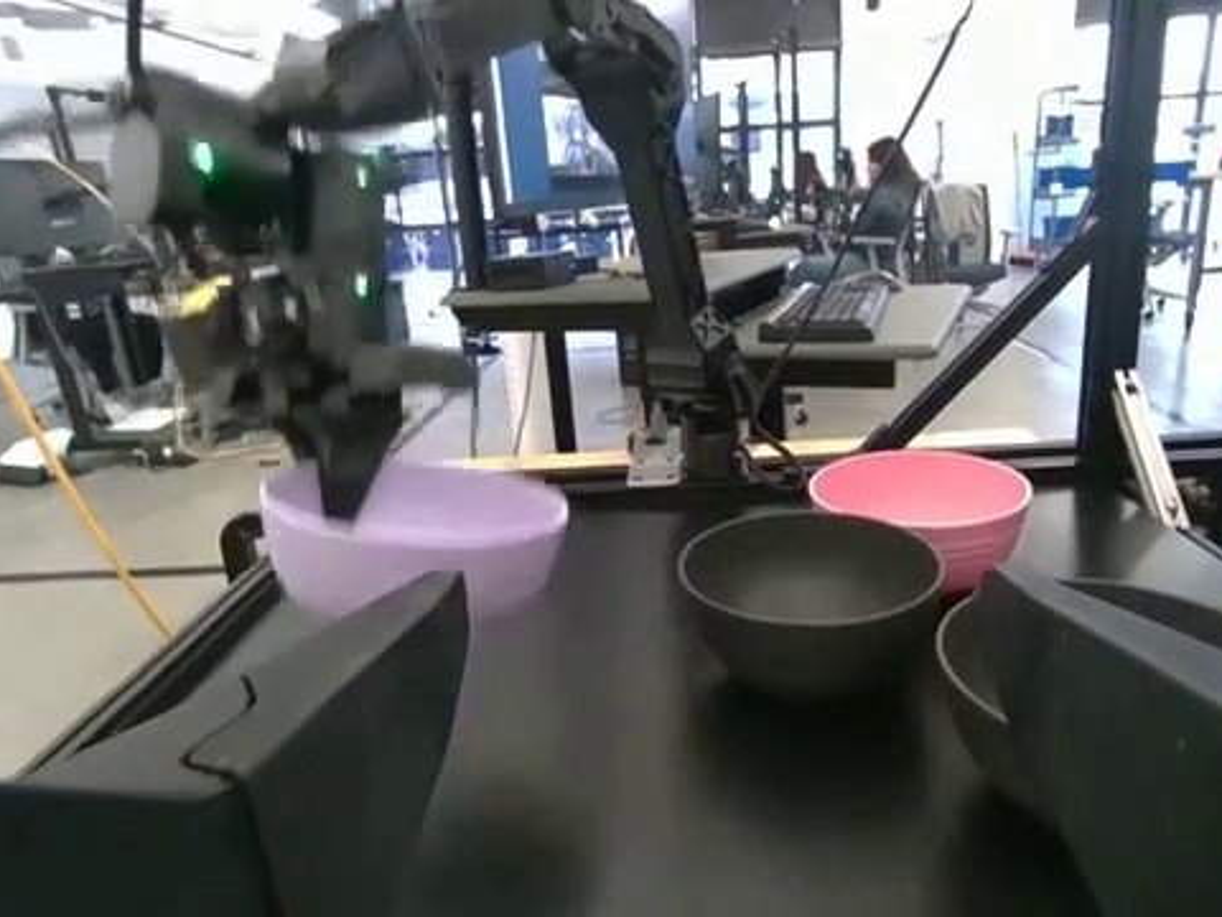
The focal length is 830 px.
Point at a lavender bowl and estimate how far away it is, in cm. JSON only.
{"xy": [418, 510], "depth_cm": 46.4}
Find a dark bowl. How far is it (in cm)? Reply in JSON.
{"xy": [971, 722], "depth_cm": 34.8}
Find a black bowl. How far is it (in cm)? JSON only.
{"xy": [813, 584], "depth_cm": 52.9}
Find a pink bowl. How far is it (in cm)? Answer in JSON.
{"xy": [948, 495], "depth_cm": 62.4}
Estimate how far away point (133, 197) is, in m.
0.372
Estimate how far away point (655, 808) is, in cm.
40.3
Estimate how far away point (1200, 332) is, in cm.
385.2
